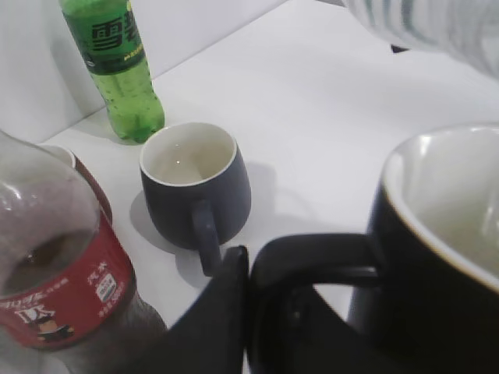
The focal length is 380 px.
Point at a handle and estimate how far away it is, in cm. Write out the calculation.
Pixel: (205, 229)
Opposite edges: (197, 240), (217, 236)
Apparent span = √((217 - 197)² + (240 - 236)²) = 20 px
True span ≈ 1.5 cm
Depth = focal length · true span / apparent span = 380 · 1.5 / 20 = 28.5 cm
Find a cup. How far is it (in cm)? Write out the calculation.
Pixel: (192, 169)
Opposite edges: (148, 210), (250, 188)
Apparent span = √((250 - 148)² + (210 - 188)²) = 104 px
True span ≈ 8.9 cm
Depth = focal length · true span / apparent span = 380 · 8.9 / 104 = 32.5 cm
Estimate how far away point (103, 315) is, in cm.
18.0
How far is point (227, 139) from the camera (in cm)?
32.9
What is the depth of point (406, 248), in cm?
7.7
